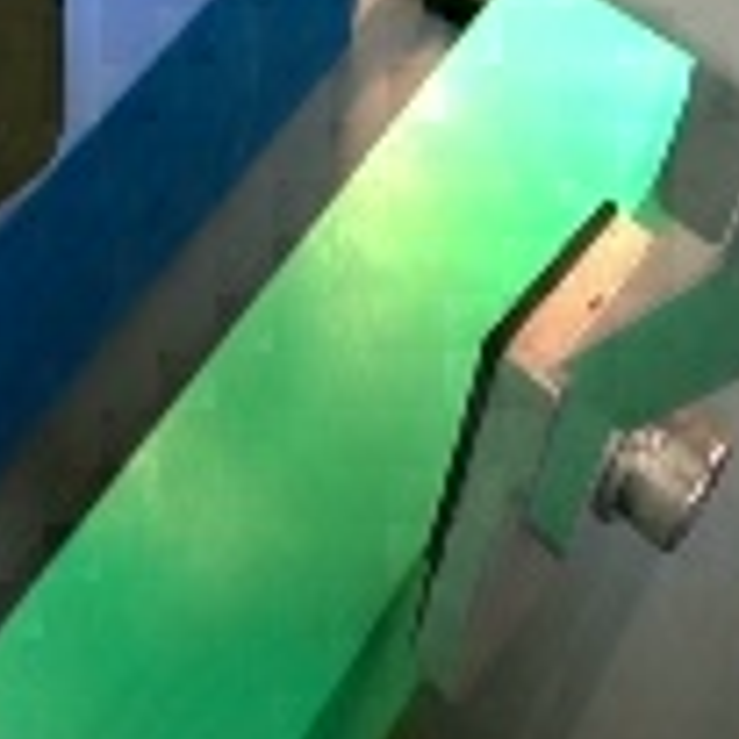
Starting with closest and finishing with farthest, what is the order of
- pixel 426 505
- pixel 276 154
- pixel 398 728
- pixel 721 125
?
pixel 721 125 < pixel 426 505 < pixel 398 728 < pixel 276 154

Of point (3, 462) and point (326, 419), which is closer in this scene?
point (326, 419)

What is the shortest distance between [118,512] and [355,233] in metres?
0.052

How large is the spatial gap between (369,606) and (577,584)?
0.061m

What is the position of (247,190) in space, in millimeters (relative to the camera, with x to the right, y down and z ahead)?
(-25, -27, 235)

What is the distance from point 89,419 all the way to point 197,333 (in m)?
0.025

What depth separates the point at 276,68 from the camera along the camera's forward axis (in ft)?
0.769

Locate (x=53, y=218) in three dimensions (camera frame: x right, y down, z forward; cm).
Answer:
(-5.2, -1.9, 18.4)

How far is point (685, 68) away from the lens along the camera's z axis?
0.663 feet

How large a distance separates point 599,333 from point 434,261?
7.0 centimetres

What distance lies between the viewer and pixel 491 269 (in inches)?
6.89

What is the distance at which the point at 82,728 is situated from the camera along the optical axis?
5.08 inches

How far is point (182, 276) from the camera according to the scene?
0.221 meters

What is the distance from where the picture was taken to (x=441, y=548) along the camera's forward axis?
0.128 meters

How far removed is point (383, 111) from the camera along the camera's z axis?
9.89 inches

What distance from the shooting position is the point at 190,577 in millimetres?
142

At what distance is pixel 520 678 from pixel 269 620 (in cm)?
5.7

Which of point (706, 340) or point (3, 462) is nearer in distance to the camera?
point (706, 340)

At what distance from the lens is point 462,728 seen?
17.6 cm

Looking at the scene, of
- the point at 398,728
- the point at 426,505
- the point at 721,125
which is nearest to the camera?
the point at 721,125

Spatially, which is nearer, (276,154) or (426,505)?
(426,505)

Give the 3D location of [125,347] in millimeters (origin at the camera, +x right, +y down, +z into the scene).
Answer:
(-46, -3, 211)
